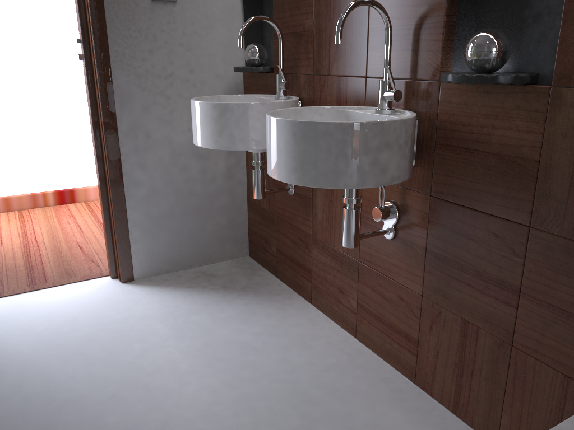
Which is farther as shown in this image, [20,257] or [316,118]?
[20,257]

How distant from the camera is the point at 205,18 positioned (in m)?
2.22

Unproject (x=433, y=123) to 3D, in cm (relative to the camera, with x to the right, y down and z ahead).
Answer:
(40, -25, 137)

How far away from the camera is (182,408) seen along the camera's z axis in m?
1.51

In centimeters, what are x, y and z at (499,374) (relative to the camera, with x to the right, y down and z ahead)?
(56, 42, 130)

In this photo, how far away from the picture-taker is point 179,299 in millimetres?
2195

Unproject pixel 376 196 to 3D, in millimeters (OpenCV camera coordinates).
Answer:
(294, -62, 1636)

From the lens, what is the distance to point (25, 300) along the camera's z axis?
7.18ft

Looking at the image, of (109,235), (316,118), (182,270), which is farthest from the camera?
(182,270)

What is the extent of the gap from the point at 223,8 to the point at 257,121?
2.67 ft

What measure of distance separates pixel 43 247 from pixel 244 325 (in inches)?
58.3

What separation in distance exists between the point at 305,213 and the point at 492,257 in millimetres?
914

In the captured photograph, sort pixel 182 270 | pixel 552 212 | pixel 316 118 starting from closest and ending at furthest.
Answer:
pixel 552 212, pixel 316 118, pixel 182 270

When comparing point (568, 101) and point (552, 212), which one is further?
point (552, 212)

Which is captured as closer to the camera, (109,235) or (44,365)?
(44,365)

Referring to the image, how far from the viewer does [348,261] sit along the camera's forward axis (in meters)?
1.83

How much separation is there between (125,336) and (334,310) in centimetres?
82

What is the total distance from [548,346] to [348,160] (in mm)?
641

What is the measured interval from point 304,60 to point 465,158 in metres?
0.84

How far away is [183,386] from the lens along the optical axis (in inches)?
63.6

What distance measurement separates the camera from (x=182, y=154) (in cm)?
233

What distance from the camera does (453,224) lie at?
1.36 meters

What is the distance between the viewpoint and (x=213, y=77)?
2311 millimetres
